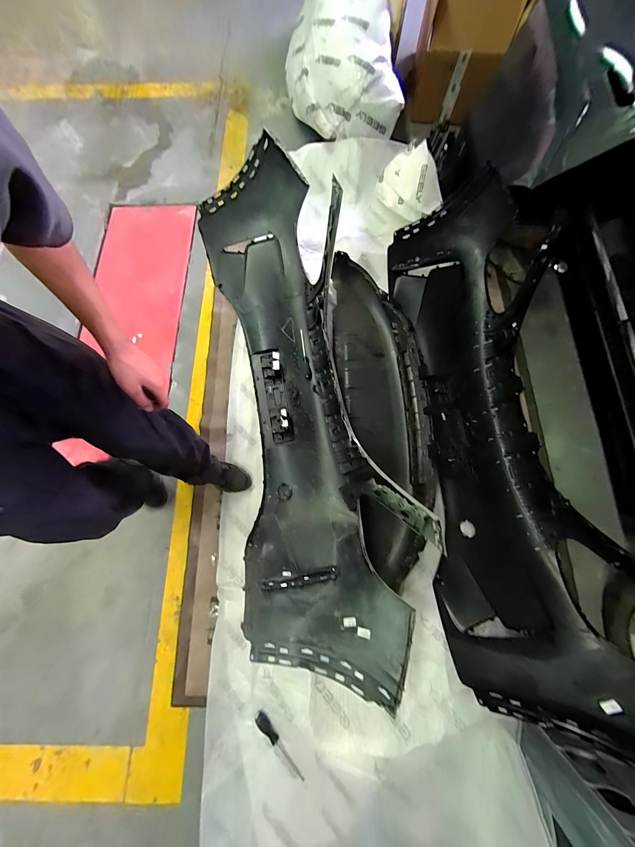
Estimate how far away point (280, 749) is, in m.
0.944
